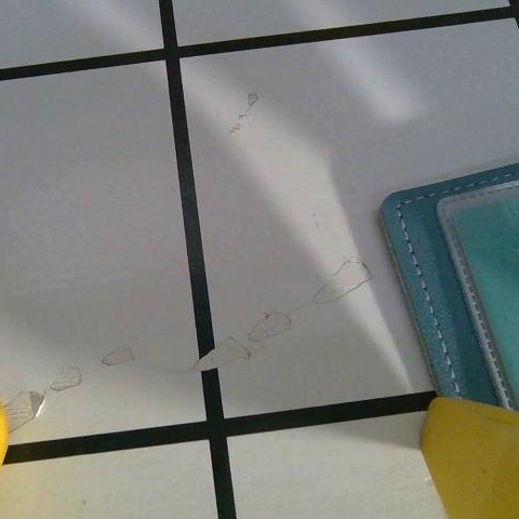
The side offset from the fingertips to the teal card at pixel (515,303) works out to 2.7 in to the right.
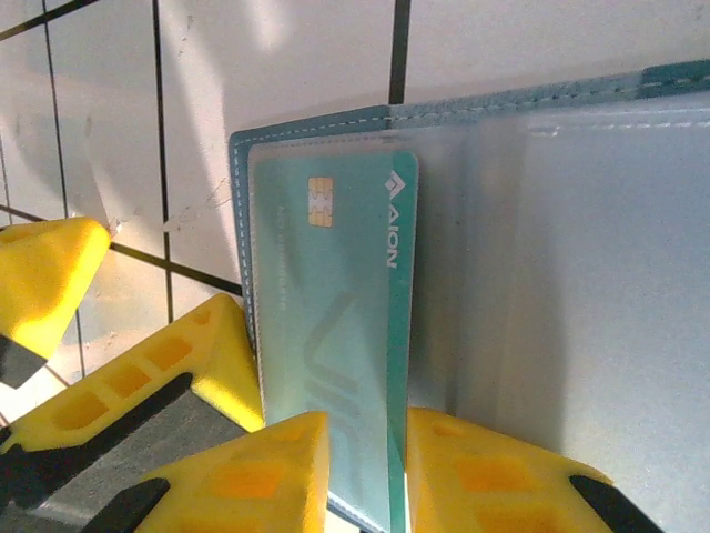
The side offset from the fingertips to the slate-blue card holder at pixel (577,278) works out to 1.4 in to the right.
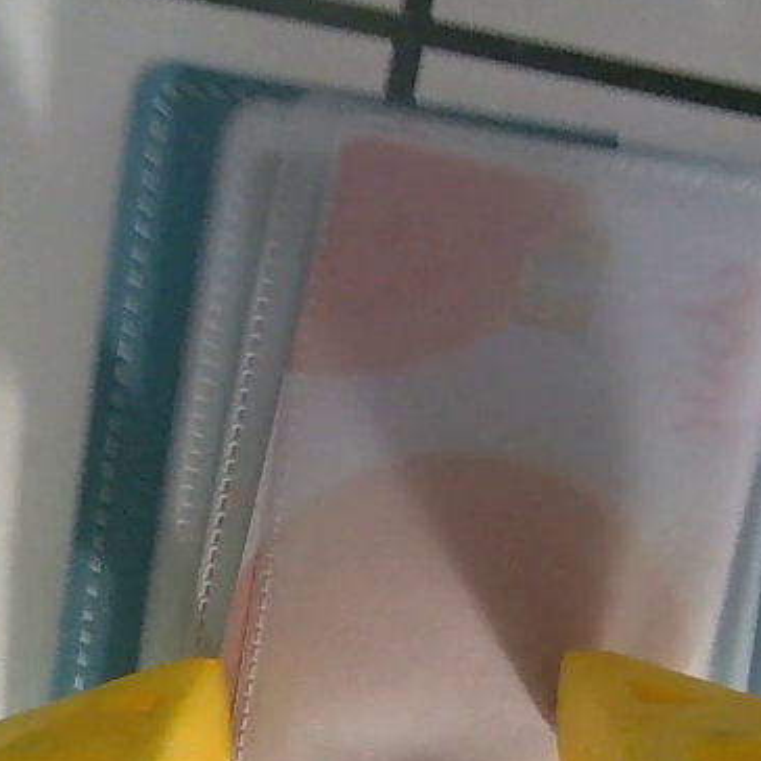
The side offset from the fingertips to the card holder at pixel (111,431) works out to 1.4 in to the left.
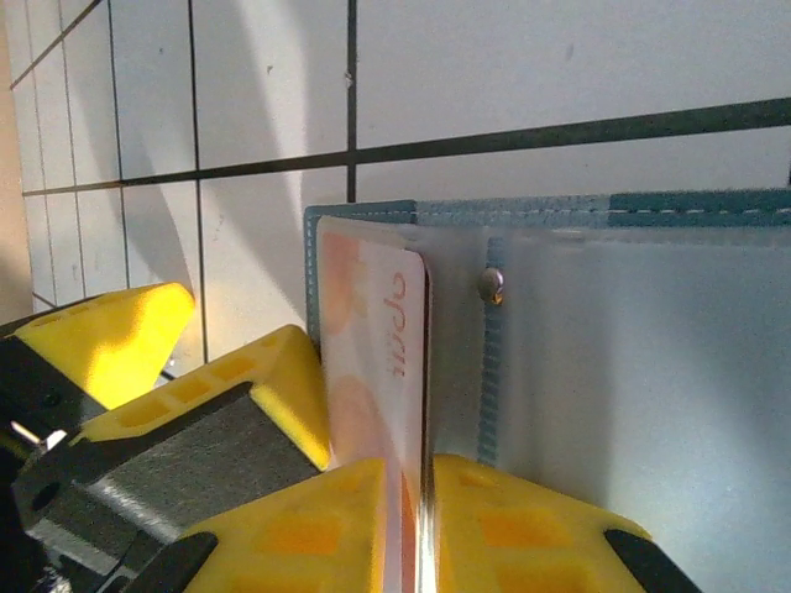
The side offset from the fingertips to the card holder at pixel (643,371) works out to 1.6 in to the right.
